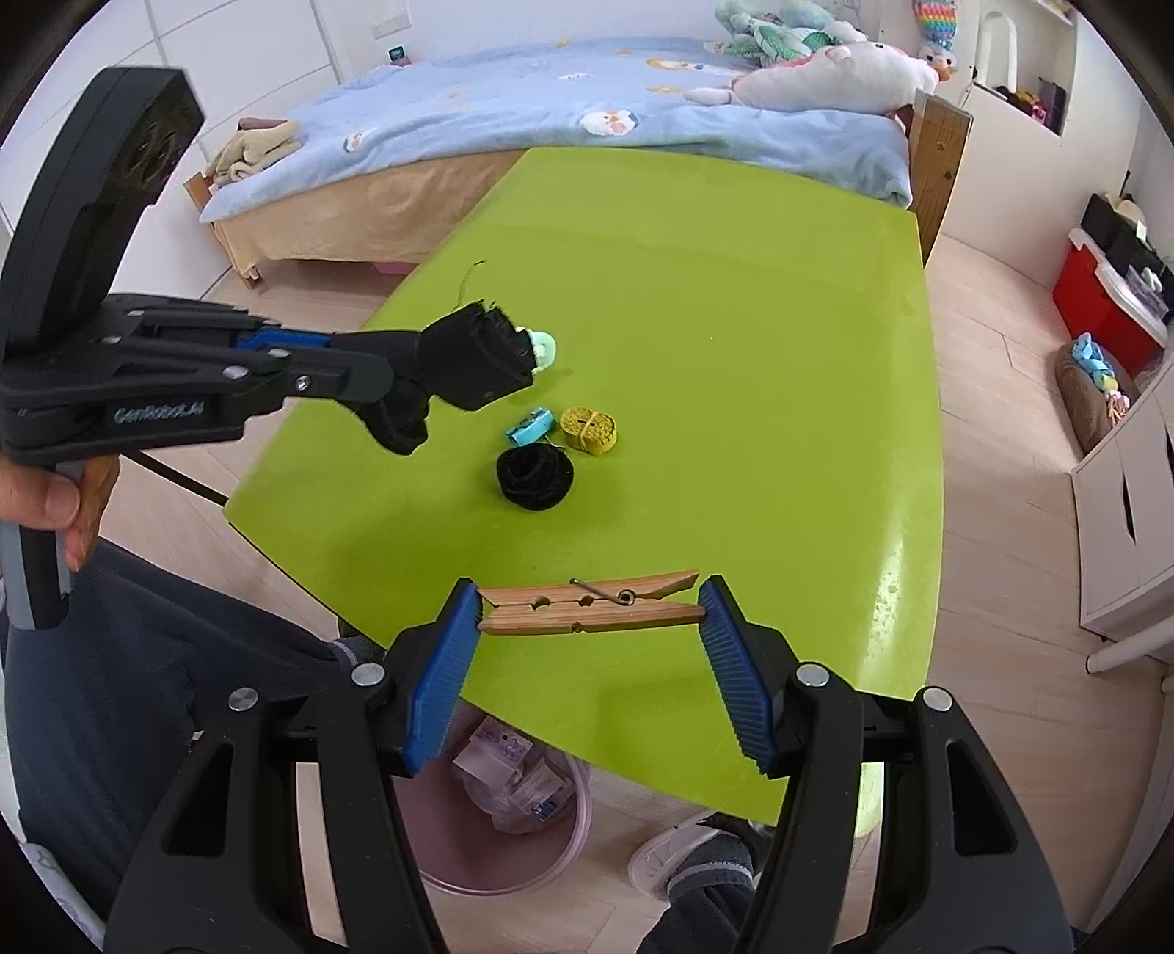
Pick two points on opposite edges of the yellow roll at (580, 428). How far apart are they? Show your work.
Actual span ~ 3.4 cm
Endpoints: (557, 420), (616, 441)
Span in pixels = sqrt((616 - 557)**2 + (441 - 420)**2) = 63 px
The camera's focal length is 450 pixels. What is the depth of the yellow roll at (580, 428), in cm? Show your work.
Distance = focal length * actual span / span in pixels = 450 * 3.4 / 63 = 24.3 cm
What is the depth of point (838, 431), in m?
0.234
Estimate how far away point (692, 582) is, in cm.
12.0
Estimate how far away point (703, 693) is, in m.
0.175
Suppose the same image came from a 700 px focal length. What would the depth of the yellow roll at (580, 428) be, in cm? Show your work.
Distance = focal length * actual span / span in pixels = 700 * 3.4 / 63 = 37.8 cm
